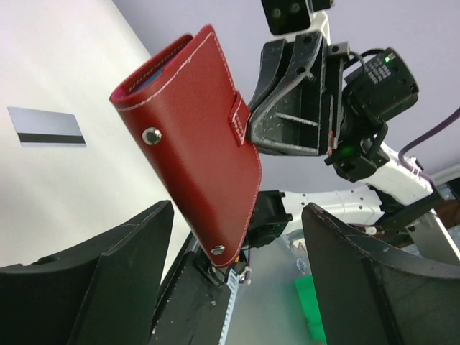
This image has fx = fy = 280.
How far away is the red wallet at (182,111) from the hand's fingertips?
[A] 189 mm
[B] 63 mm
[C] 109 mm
[B] 63 mm
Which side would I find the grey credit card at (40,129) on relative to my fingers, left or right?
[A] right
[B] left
[B] left
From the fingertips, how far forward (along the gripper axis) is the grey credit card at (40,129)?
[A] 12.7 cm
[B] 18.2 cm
[B] 18.2 cm
